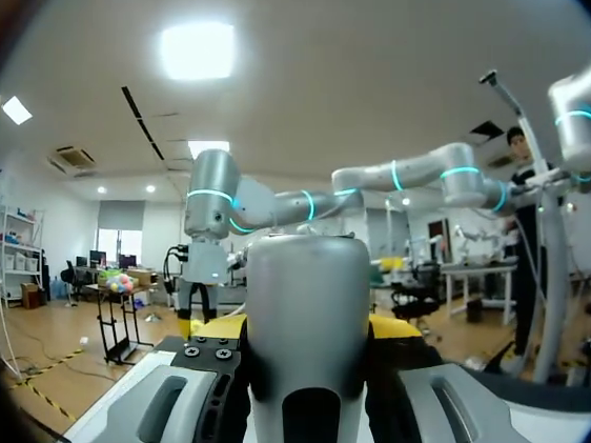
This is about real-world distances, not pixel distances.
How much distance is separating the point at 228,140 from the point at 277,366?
314.7 cm

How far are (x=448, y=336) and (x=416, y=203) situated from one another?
3.779 meters

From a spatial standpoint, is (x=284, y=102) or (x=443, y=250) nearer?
(x=284, y=102)

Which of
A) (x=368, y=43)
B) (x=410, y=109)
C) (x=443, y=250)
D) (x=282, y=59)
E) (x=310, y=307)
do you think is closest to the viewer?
(x=310, y=307)

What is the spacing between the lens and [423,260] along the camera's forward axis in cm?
441.6

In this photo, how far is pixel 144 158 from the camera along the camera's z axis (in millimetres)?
2946

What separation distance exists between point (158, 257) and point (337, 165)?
162.38 inches

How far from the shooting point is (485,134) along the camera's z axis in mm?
2263

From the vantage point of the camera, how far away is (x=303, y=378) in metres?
0.069

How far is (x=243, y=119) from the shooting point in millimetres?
2414

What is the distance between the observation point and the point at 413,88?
70.24 inches

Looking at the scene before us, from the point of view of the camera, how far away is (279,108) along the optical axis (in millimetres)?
2268

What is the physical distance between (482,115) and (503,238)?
1.878 metres

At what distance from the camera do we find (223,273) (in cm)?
39.9

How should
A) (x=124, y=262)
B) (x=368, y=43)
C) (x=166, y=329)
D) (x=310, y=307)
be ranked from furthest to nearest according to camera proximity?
1. (x=124, y=262)
2. (x=166, y=329)
3. (x=368, y=43)
4. (x=310, y=307)

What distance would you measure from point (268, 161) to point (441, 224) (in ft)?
15.189

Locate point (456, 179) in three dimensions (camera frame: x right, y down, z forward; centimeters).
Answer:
(43.6, -11.6, 48.2)

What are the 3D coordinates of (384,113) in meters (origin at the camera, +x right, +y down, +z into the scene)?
(1.038, -1.298, 2.278)

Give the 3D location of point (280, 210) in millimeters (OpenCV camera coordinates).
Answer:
(-38, -26, 560)

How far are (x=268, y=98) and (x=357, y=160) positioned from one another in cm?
200.1

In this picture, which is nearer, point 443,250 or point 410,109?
point 410,109

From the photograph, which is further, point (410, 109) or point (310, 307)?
point (410, 109)

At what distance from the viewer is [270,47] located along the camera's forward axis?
1415 mm
